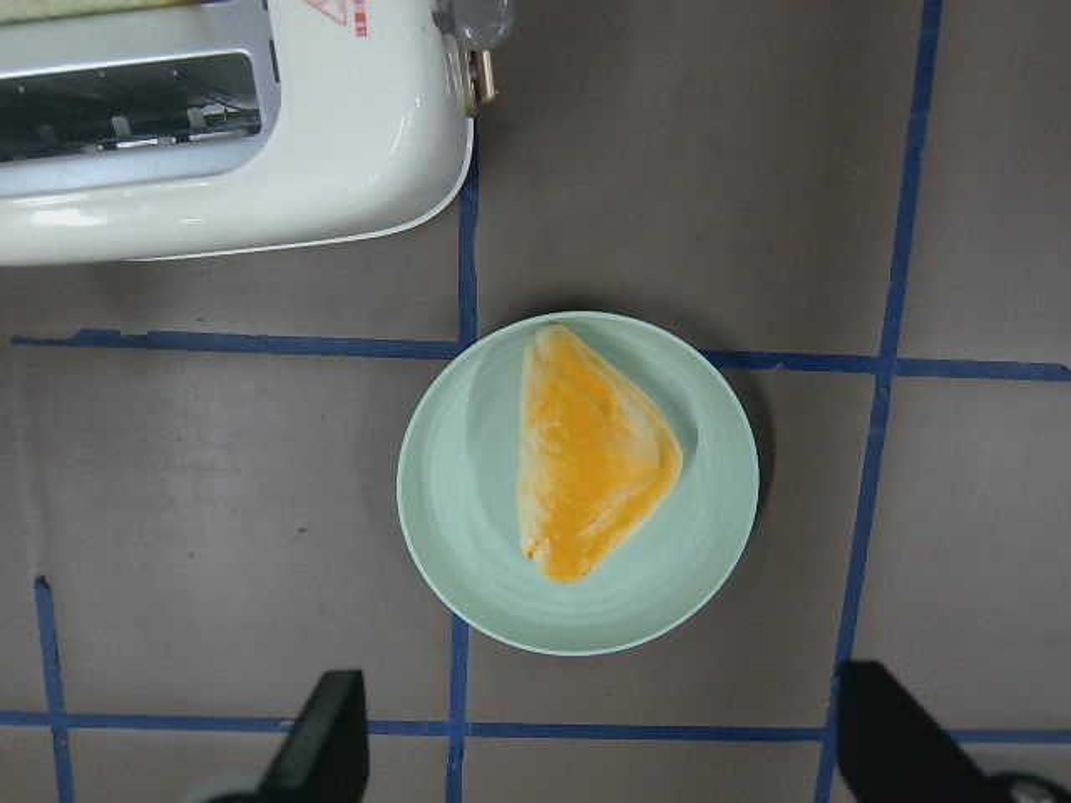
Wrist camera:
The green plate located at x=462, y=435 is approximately 0.200 metres in width.
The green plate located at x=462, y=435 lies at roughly 0.434 metres from the camera.
